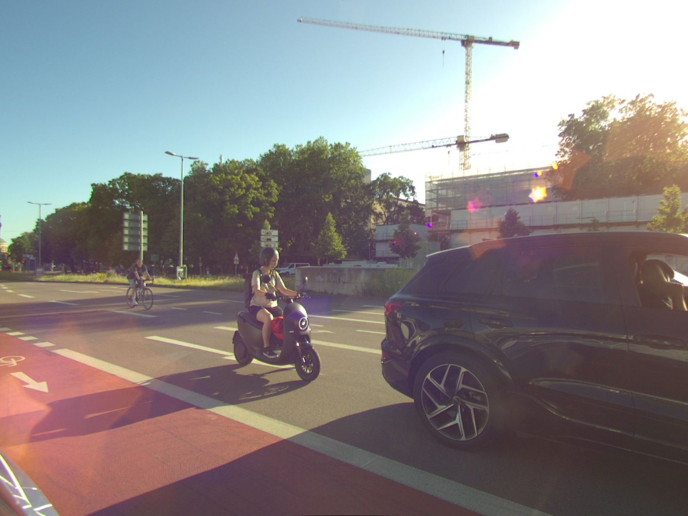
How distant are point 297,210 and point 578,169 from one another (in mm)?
43189

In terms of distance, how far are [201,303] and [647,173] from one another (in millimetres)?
54309

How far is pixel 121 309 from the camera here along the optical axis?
14.5m

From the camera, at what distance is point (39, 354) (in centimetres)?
722

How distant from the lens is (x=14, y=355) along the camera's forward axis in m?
7.25

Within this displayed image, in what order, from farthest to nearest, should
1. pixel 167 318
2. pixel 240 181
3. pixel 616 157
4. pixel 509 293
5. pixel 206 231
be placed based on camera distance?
pixel 240 181 → pixel 206 231 → pixel 616 157 → pixel 167 318 → pixel 509 293

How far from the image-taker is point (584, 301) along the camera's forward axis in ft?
9.22

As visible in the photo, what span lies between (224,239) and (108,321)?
59.8 meters

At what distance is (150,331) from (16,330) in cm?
327

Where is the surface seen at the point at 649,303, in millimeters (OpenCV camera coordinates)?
(1912, 280, 2672)

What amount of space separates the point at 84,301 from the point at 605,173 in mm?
53528

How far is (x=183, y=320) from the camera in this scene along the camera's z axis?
36.8 feet

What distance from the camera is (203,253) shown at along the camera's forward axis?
68.4 metres

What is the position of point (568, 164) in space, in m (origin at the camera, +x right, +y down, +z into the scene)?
(30.97, -12.59, 58.86)

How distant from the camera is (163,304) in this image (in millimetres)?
16262

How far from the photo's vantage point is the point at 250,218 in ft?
201

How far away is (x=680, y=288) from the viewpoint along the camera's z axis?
3310 mm

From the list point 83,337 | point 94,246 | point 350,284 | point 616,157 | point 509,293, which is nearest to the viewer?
point 509,293

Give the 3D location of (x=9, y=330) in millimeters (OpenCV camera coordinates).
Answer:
(-7839, 1650, 10141)

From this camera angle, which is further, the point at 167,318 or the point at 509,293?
the point at 167,318

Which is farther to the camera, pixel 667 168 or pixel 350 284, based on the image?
pixel 667 168

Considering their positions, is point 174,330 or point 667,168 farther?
point 667,168

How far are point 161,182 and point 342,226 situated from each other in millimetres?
33667
